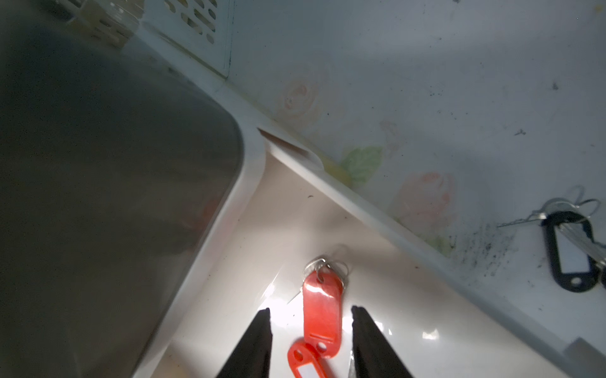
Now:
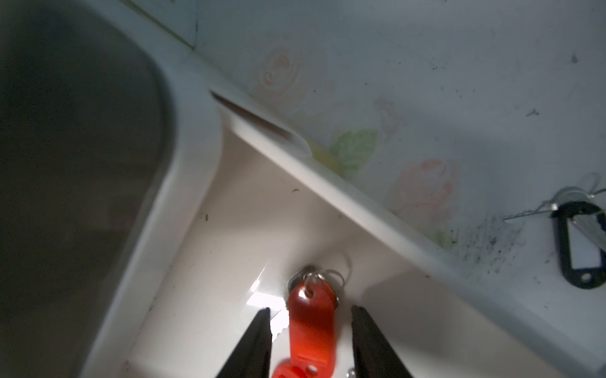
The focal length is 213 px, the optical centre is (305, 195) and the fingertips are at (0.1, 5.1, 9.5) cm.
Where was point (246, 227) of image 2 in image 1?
[270, 226]
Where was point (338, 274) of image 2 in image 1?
[344, 264]
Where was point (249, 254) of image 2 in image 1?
[272, 247]
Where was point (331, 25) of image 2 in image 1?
[343, 59]
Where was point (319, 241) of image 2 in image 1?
[328, 238]
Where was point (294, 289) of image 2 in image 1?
[307, 276]
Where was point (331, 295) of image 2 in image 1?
[338, 282]
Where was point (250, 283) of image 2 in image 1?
[272, 272]
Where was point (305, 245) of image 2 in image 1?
[316, 241]
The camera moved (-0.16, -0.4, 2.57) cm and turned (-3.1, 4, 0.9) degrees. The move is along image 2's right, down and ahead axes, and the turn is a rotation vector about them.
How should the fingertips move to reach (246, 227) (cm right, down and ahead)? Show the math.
Match in image 1: (270, 226)
Lens distortion: small
With the camera's turn undone = (270, 226) rotated by (3.1, -4, -0.9) degrees = (255, 215)
Disparity in y = 215 - 227 = -12 px
Pixels from centre = 215 - 195 = 20 px
Depth = (focal length * move down - pixels from centre * move ahead) / disparity = (213 * (-0.4) - 20 * 2.57) / (-12) = (-85.2 - 51.4) / (-12) = -136.6 / (-12) = 11.4 cm
Right of the camera = (x - centre x) * depth / focal length = (246 - 305) * 11.4 / 213 = -3.2 cm
Down from the camera = (y - centre y) * depth / focal length = (227 - 195) * 11.4 / 213 = 1.7 cm
From the fingertips = (right, down, depth) - fingertips = (-3.2, 1.7, 11.4) - (0.1, 5.1, 9.5) = (-3.3, -3.4, 1.9) cm
Would closing now pinch that exact spot? no
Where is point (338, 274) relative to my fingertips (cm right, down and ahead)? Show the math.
Match in image 1: (344, 264)
Lens distortion: small
With the camera's turn undone = (344, 264) rotated by (3.1, -4, -0.9) degrees = (329, 250)
Disparity in y = 250 - 274 = -24 px
Pixels from centre = 250 - 195 = 55 px
Depth = (focal length * move down - pixels from centre * move ahead) / disparity = (213 * (-0.4) - 55 * 2.57) / (-24) = (-85.2 - 141.35) / (-24) = -226.55 / (-24) = 9.4 cm
Right of the camera ~ 1.4 cm
Down from the camera ~ 3.2 cm
From the fingertips = (right, down, depth) - fingertips = (1.4, 3.2, 9.4) - (0.1, 5.1, 9.5) = (1.3, -1.9, -0.1) cm
Would closing now pinch that exact spot? maybe
